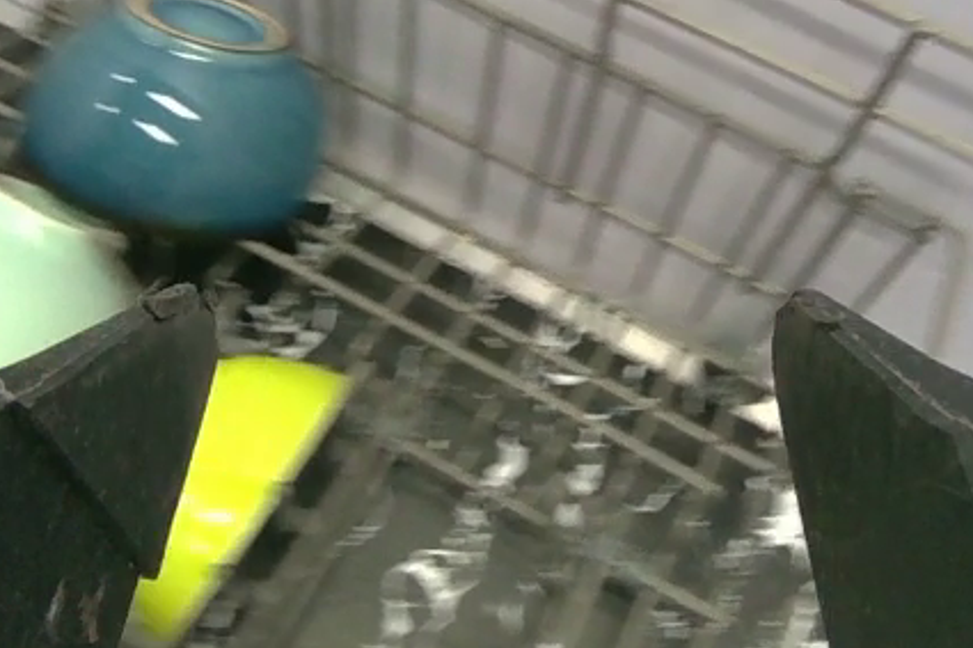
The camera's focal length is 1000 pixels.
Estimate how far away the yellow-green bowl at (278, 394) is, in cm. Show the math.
Physical size ~ 9.2 cm
Edges: (156, 634), (293, 360)
Apparent size = sqrt((293 - 156)**2 + (634 - 360)**2) = 306 px
Depth = focal length * physical size / apparent size = 1000 * 9.2 / 306 = 30.1 cm
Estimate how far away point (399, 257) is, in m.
0.469
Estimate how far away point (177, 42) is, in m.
0.374
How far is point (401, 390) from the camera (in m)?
0.437
